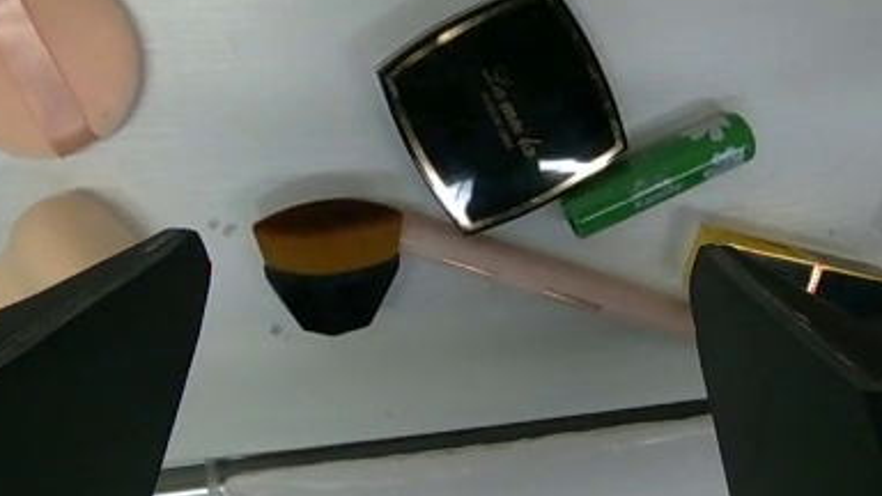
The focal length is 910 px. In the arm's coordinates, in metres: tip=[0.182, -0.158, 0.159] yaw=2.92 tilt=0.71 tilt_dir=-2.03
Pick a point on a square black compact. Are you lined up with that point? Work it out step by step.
Square black compact: pixel (504, 106)
Where the gripper would land if lowered straight down: (375, 119)
Gap right in the image ~ 0.039 m
Gap up in the image ~ 0.006 m
Image right, in the arm's axes = (cos(yaw), sin(yaw)) = (cos(2.92), sin(2.92)) = (-0.976, 0.220)
Image up, in the arm's axes = (-sin(yaw), cos(yaw)) = (-0.220, -0.976)
Move = gap right * image right + gap up * image up = 0.039 * (-0.976, 0.220) + 0.006 * (-0.220, -0.976) = (-0.039, 0.003) m
New position = tip + move = (0.182, -0.158) + (-0.039, 0.003) = (0.143, -0.155) m
Distance to move = sqrt((-0.039)**2 + 0.003**2) = 0.039 m
Lined up (within 0.02 m)? 0.039 >= 0.02, so no
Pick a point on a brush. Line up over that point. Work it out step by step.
Brush: pixel (329, 251)
Where the gripper would land if lowered straight down: (375, 119)
Gap right in the image ~ -0.017 m
Gap up in the image ~ -0.038 m
Image right, in the arm's axes = (cos(yaw), sin(yaw)) = (cos(2.92), sin(2.92)) = (-0.976, 0.220)
Image up, in the arm's axes = (-sin(yaw), cos(yaw)) = (-0.220, -0.976)
Move = gap right * image right + gap up * image up = -0.017 * (-0.976, 0.220) + (-0.038) * (-0.220, -0.976) = (0.025, 0.033) m
New position = tip + move = (0.182, -0.158) + (0.025, 0.033) = (0.207, -0.125) m
Distance to move = sqrt(0.025**2 + 0.033**2) = 0.041 m
Lined up to begin with (within 0.02 m)? 0.041 >= 0.02, so no
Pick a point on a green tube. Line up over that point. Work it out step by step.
Green tube: pixel (717, 145)
Where the gripper would land if lowered straight down: (375, 119)
Gap right in the image ~ 0.112 m
Gap up in the image ~ -0.010 m
Image right, in the arm's axes = (cos(yaw), sin(yaw)) = (cos(2.92), sin(2.92)) = (-0.976, 0.220)
Image up, in the arm's axes = (-sin(yaw), cos(yaw)) = (-0.220, -0.976)
Move = gap right * image right + gap up * image up = 0.112 * (-0.976, 0.220) + (-0.010) * (-0.220, -0.976) = (-0.107, 0.034) m
New position = tip + move = (0.182, -0.158) + (-0.107, 0.034) = (0.075, -0.124) m
Distance to move = sqrt((-0.107)**2 + 0.034**2) = 0.112 m
Lined up to begin with (within 0.02 m)? 0.112 >= 0.02, so no
